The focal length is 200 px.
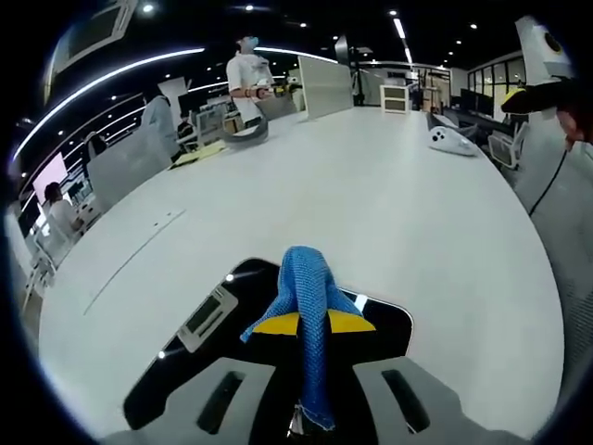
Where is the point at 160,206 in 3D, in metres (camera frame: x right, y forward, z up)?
(-0.335, 0.352, 0.047)

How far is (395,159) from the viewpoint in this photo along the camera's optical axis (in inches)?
13.75

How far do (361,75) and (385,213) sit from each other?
6.405ft

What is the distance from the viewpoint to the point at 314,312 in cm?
10.0

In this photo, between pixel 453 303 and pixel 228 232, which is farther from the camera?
pixel 228 232

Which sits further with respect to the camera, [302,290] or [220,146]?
[220,146]

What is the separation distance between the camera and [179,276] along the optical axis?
18.0cm

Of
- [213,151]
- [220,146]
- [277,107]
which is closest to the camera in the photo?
[213,151]

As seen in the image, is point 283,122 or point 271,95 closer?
point 283,122

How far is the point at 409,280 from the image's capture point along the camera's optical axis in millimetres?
144

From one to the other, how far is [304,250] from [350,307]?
5.4 cm

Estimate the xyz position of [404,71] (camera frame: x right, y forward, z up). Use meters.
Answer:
(3.192, 4.325, 5.106)

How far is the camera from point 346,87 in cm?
115.7

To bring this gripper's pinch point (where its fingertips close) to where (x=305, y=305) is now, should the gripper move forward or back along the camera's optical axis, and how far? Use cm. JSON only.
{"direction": "back", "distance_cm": 2.0}

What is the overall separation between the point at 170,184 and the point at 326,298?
57.7cm

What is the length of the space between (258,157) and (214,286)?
0.39 metres

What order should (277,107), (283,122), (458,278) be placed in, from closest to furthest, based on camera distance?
(458,278)
(283,122)
(277,107)

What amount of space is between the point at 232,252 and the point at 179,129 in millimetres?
4451

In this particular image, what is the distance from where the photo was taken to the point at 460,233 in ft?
0.56

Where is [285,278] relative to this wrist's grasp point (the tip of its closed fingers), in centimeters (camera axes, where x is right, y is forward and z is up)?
(-1.3, 1.1, 1.4)

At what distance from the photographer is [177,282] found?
174 millimetres

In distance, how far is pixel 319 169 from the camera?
1.139ft

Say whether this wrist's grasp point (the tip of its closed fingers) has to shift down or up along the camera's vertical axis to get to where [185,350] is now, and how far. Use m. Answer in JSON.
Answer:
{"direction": "down", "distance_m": 0.048}

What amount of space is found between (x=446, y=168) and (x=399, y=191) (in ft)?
0.55

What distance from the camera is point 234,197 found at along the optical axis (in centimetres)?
30.8

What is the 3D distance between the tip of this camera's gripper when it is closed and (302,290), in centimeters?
1.6

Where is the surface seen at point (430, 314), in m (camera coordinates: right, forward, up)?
(0.092, 0.115, -0.066)
